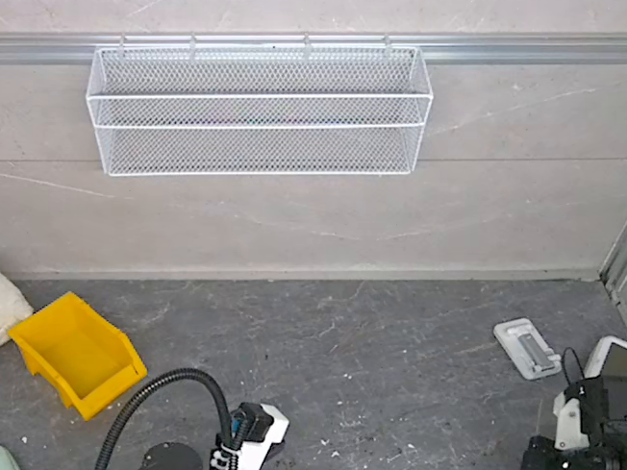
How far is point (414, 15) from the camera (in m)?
0.921
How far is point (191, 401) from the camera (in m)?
1.067
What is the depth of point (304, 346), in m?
1.143
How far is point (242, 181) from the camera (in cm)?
113.4
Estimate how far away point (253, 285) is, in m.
1.232
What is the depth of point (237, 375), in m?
1.104
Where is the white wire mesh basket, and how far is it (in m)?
(162, 118), 0.905 m
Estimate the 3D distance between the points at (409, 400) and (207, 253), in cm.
43.0
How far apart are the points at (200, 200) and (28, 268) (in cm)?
34.9
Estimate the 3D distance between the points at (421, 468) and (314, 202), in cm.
46.2
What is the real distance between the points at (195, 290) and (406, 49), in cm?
51.8
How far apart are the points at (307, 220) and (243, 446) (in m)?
0.598
